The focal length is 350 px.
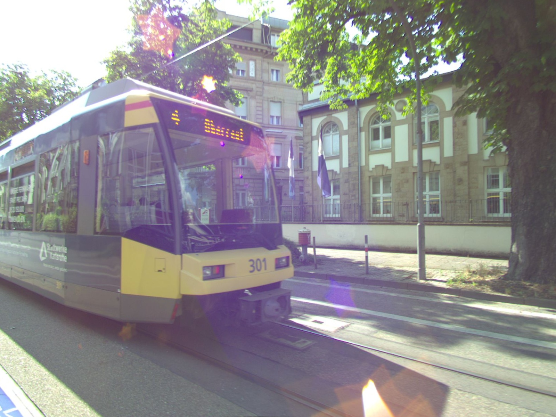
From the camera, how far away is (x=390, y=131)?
22.2m

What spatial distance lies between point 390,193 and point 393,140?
2784 millimetres

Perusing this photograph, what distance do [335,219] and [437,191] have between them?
5.70m

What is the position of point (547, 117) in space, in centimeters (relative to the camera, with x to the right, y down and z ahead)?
(504, -165, 681)

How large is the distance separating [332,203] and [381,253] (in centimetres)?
922

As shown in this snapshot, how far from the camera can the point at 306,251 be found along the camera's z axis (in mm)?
4539

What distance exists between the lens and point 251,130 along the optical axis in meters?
4.61

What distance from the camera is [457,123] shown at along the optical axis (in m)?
17.0

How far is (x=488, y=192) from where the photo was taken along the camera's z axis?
16.6m

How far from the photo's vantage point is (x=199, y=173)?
11.3ft

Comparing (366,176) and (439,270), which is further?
(366,176)

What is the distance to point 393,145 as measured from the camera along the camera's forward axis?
1903 centimetres

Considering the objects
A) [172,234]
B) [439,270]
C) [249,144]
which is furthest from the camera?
[439,270]

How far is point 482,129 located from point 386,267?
10647mm

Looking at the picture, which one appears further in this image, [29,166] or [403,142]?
[403,142]

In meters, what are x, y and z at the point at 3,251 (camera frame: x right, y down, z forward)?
(-5.50, 0.84, 6.64)

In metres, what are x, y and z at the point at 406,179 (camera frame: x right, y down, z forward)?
(6.69, -1.48, 18.59)

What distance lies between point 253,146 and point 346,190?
51.9 ft

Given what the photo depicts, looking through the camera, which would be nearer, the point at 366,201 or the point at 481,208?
the point at 481,208

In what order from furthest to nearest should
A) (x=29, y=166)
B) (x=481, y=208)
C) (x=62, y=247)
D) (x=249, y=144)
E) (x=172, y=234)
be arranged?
(x=481, y=208), (x=29, y=166), (x=249, y=144), (x=62, y=247), (x=172, y=234)

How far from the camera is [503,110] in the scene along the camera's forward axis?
284 inches

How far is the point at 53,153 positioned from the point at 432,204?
17302 mm

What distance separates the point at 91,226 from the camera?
4167 millimetres
